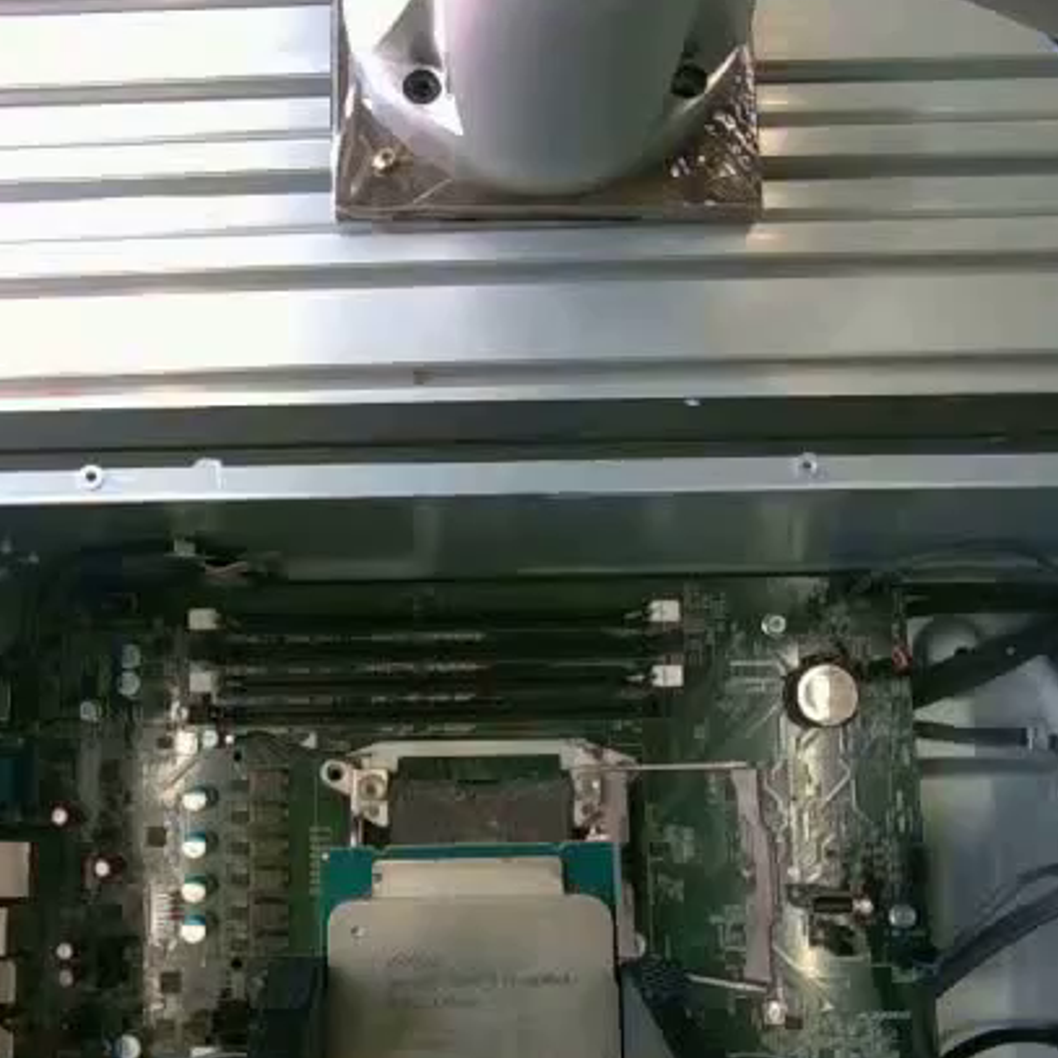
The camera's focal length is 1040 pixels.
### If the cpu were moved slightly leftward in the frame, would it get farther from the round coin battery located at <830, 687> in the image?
yes

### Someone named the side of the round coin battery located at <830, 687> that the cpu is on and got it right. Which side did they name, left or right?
left

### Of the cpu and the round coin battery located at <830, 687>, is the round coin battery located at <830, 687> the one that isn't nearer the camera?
yes

